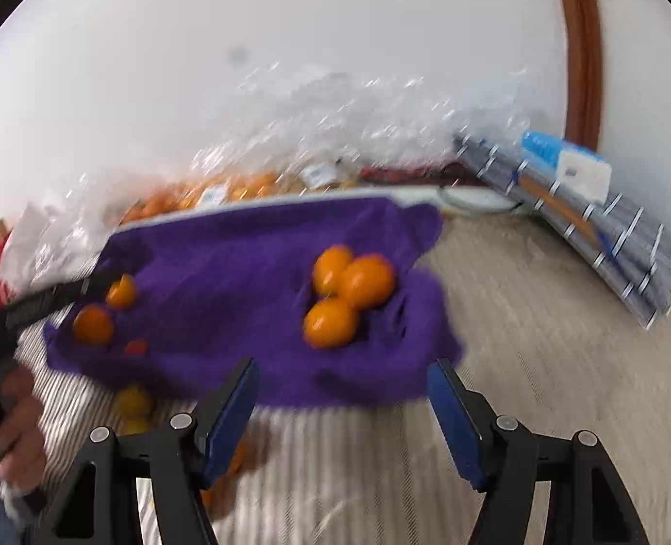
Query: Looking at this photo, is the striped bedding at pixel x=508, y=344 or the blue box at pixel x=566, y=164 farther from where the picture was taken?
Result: blue box
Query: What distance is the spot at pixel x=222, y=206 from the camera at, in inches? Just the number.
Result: 13.2
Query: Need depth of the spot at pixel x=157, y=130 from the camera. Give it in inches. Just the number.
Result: 16.2
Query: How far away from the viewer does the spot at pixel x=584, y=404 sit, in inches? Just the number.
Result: 5.1
